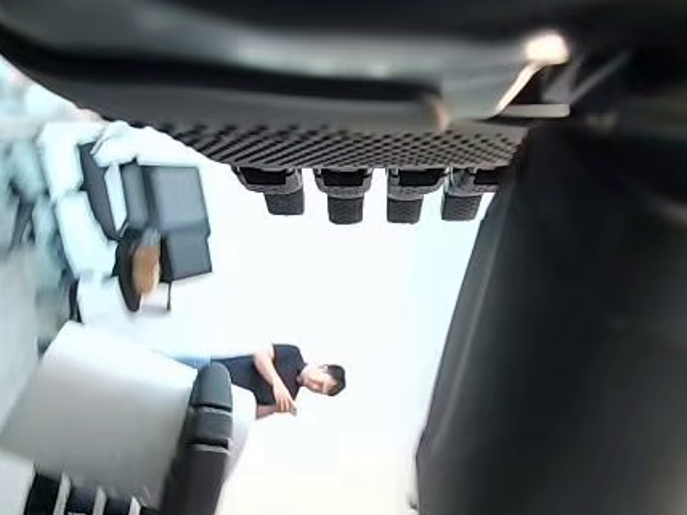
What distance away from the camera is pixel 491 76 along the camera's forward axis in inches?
1.94

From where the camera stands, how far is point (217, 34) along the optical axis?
4.6cm

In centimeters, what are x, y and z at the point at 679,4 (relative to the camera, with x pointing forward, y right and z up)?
(3.9, 2.7, 2.1)

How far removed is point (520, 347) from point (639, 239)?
0.67 inches

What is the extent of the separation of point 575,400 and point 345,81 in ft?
0.137

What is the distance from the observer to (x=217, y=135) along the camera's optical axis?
0.244 feet

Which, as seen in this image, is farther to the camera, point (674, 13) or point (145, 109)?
point (145, 109)

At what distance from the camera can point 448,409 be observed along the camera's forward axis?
6.4 centimetres

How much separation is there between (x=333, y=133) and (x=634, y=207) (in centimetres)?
4.1

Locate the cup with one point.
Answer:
[98,406]

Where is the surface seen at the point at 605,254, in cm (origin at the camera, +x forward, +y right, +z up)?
(4.6, 2.6, 0.0)

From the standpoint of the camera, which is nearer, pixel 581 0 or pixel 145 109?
pixel 581 0

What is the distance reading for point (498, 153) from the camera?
0.256 ft

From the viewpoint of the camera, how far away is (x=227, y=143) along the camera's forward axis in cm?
8.2

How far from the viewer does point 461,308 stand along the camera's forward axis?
71 millimetres

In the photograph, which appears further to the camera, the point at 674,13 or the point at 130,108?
the point at 130,108

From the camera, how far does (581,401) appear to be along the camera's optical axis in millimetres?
49

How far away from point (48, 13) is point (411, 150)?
0.050 m
